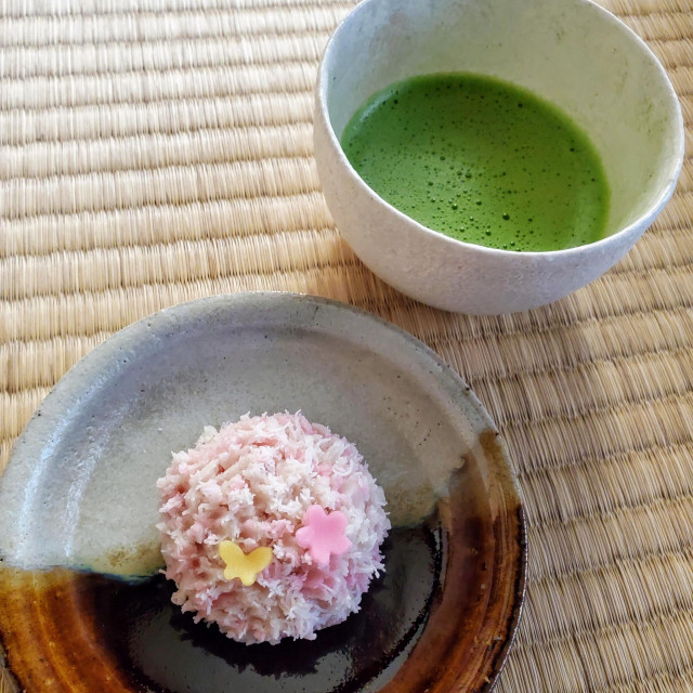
Can you tell me which is farther away, the yellow butterfly decoration at pixel (244, 562) or the green matcha tea?
The green matcha tea.

What is the direct line distance between the green matcha tea at pixel (481, 162) and pixel (349, 592)? A rough figure will do. Write numbers in words.
One hundred thirty-four millimetres.

Pixel (349, 592) vs pixel (582, 138): is the first one nearer the camera?
Yep.

Checking: how far is the yellow butterfly decoration at pixel (244, 562) from pixel (47, 210)? A rough figure will do. Write numbers in words.
One hundred thirty-four millimetres.

More than 100 millimetres between the camera and pixel (47, 210)?
Yep.

